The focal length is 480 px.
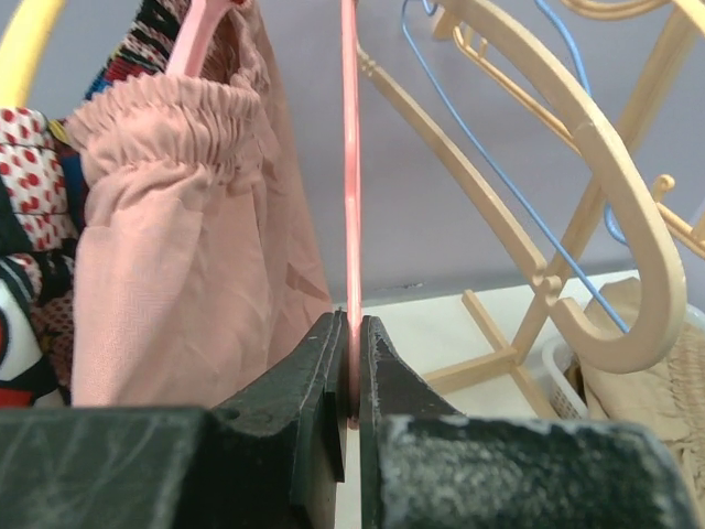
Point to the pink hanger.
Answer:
[349, 165]

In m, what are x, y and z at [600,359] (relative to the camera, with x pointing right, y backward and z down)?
(0.127, -0.238, 0.049)

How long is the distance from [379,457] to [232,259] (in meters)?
0.202

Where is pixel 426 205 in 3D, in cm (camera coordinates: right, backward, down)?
(10.4, -66.1, -8.2)

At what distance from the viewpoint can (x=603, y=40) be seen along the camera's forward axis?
53.1 centimetres

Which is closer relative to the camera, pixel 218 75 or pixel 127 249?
pixel 127 249

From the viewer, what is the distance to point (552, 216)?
722mm

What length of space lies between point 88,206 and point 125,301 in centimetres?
3.7

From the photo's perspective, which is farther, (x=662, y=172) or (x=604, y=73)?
(x=662, y=172)

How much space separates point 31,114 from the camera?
14.3cm

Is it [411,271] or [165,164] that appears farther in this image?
[411,271]

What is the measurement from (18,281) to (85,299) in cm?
2.2

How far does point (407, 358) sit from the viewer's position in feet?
2.227

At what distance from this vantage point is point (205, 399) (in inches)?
6.88

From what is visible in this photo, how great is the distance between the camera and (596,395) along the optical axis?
1.664 feet

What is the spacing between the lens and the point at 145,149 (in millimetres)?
145

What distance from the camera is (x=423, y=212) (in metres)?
0.669

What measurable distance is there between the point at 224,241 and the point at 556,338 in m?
0.500
